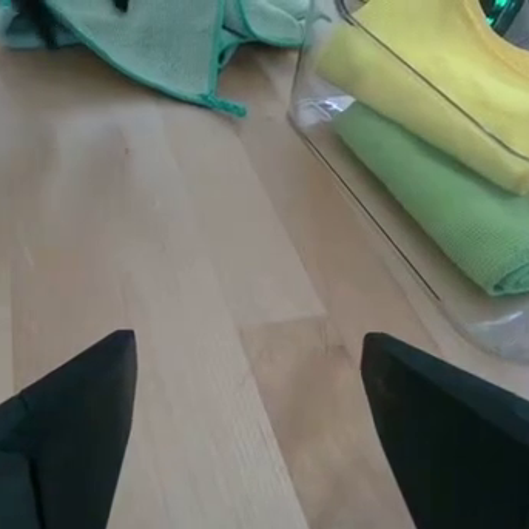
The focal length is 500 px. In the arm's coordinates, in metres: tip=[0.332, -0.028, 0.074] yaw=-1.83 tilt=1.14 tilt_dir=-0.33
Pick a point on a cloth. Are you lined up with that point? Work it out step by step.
Cloth: pixel (525, 93)
Spot straight below the gripper: (201, 509)
Offset right in the image: about 0.185 m
Offset up in the image: about 0.225 m
Image right, in the arm's axes = (cos(yaw), sin(yaw)) = (cos(-1.83), sin(-1.83)) = (-0.256, -0.967)
Image up, in the arm's axes = (-sin(yaw), cos(yaw)) = (0.967, -0.256)
Move = offset right * image right + offset up * image up = 0.185 * (-0.256, -0.967) + 0.225 * (0.967, -0.256) = (0.170, -0.236) m
New position = tip + move = (0.332, -0.028) + (0.170, -0.236) = (0.502, -0.264) m
Length of the move = sqrt(0.170^2 + (-0.236)^2) = 0.291 m
Lined up (within 0.02 m)? 0.291 >= 0.02, so no
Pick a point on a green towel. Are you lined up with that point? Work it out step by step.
Green towel: pixel (525, 241)
Spot straight below the gripper: (201, 509)
Offset right in the image: about 0.164 m
Offset up in the image: about 0.131 m
Image right, in the arm's axes = (cos(yaw), sin(yaw)) = (cos(-1.83), sin(-1.83)) = (-0.256, -0.967)
Image up, in the arm's axes = (-sin(yaw), cos(yaw)) = (0.967, -0.256)
Move = offset right * image right + offset up * image up = 0.164 * (-0.256, -0.967) + 0.131 * (0.967, -0.256) = (0.085, -0.192) m
New position = tip + move = (0.332, -0.028) + (0.085, -0.192) = (0.417, -0.220) m
Length of the move = sqrt(0.085^2 + (-0.192)^2) = 0.210 m
Lined up (within 0.02 m)? 0.210 >= 0.02, so no
